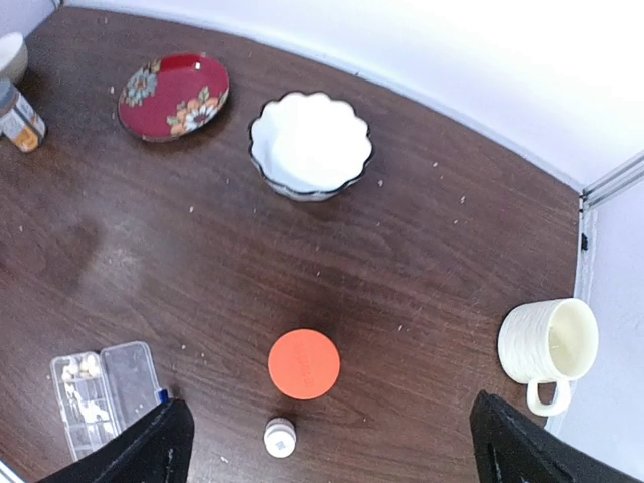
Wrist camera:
The depth of the red flowered plate is 0.41 m.
The white bowl at <309, 140> is roughly 0.13 m across.
The distance between the lens and the white bowl at <309, 140> is 0.40 m.
As the crow flies, the white bowl at <309, 140> to the red flowered plate at <175, 93> is 0.20 m.
